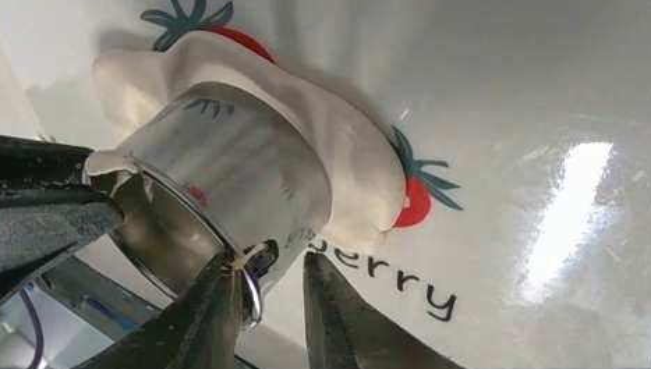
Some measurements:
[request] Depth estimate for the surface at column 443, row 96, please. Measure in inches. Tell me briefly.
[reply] That's 5 in.
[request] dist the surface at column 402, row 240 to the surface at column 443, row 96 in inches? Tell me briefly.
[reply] Straight line: 2 in.
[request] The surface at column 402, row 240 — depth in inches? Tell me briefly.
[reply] The depth is 7 in.
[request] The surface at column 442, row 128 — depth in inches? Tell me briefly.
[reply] I'd estimate 5 in.
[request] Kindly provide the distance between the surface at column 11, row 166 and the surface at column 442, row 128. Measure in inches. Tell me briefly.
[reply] Around 4 in, point to point.
